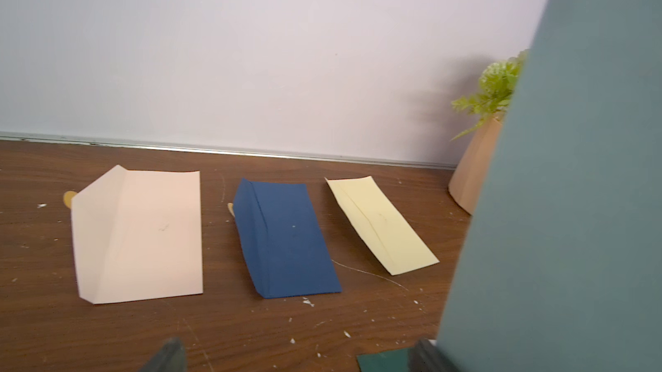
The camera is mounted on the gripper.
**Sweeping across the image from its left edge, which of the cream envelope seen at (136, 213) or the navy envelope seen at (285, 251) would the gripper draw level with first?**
the cream envelope

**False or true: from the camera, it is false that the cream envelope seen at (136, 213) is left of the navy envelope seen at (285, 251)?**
false

